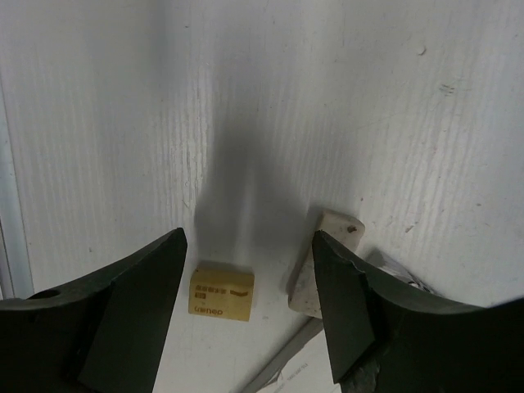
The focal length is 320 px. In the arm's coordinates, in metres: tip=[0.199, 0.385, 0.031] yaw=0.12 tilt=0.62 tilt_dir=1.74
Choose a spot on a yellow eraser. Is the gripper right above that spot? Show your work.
Yellow eraser: at (221, 294)
Going straight down, the gripper lands at: (250, 227)
Error right in the image ≈ -0.014 m
Error up in the image ≈ -0.034 m
Image right, in the arm's axes = (cos(yaw), sin(yaw)) = (cos(0.12), sin(0.12)) = (0.993, 0.120)
Image up, in the arm's axes = (-sin(yaw), cos(yaw)) = (-0.120, 0.993)
Move = error right × image right + error up × image up = -0.014 × (0.993, 0.120) + (-0.034) × (-0.120, 0.993) = (-0.010, -0.035) m
New position = tip + move = (0.199, 0.385) + (-0.010, -0.035) = (0.189, 0.350) m
Length of the move = √((-0.010)² + (-0.035)²) = 0.036 m
Lined up (within 0.02 m)? 0.036 ≥ 0.02, so no
